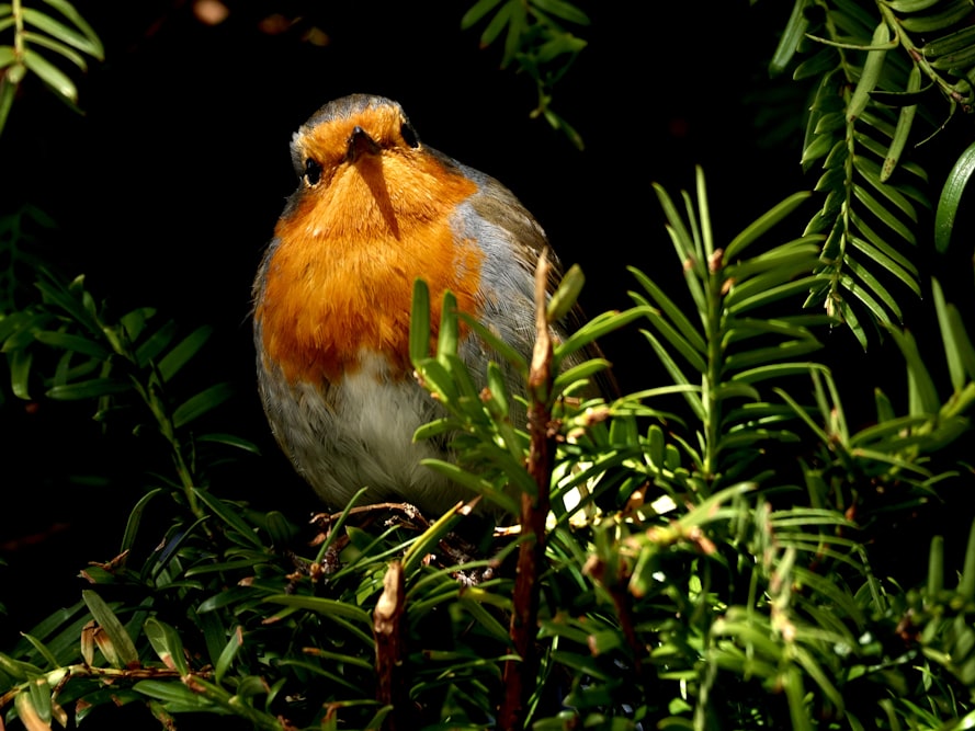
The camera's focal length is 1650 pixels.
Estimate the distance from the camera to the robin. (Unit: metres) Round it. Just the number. 0.36
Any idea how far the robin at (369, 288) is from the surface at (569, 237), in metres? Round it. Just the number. 0.09
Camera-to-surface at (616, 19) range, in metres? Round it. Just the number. 0.39
